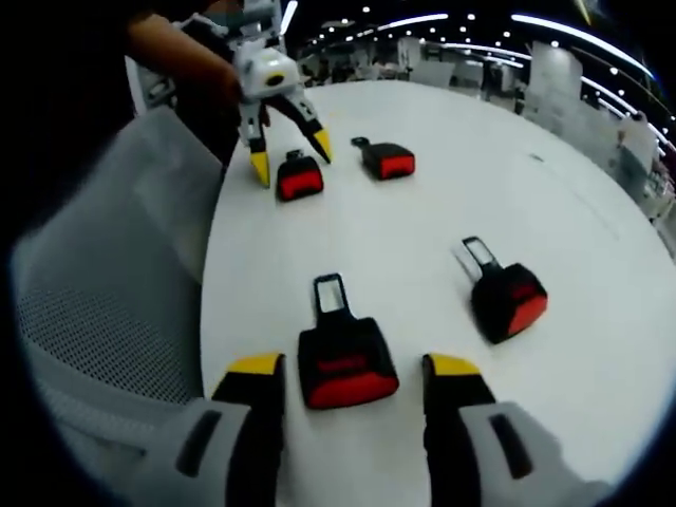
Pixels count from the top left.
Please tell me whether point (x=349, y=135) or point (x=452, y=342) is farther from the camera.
point (x=349, y=135)
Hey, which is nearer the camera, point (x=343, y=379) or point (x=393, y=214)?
point (x=343, y=379)
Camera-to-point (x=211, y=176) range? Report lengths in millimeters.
311 mm
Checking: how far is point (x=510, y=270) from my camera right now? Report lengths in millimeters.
124 mm
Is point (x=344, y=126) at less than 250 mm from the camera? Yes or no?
no
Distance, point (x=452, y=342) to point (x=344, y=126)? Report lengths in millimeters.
465 mm
